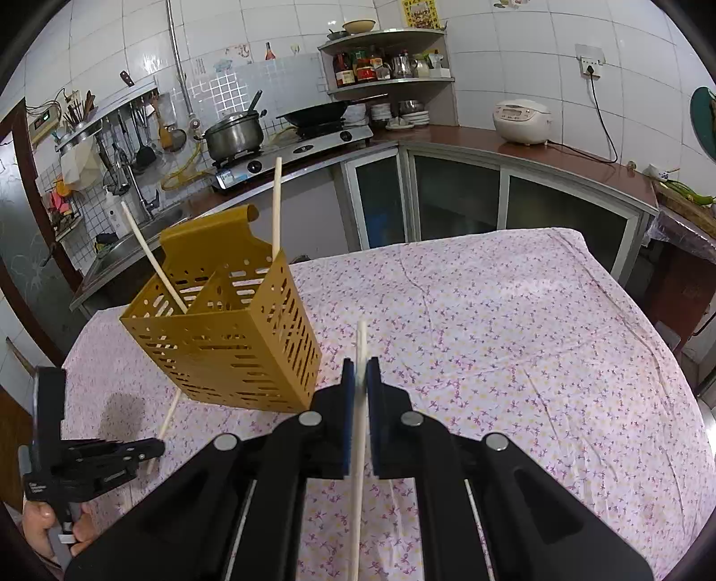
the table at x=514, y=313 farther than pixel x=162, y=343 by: 8.7 centimeters
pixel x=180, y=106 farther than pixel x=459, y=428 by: 69.7 centimeters
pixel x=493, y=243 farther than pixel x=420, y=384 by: 14.1 centimeters
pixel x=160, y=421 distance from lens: 23.0 centimeters
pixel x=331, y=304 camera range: 33.3 centimeters
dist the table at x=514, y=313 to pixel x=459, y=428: 15.0 centimeters
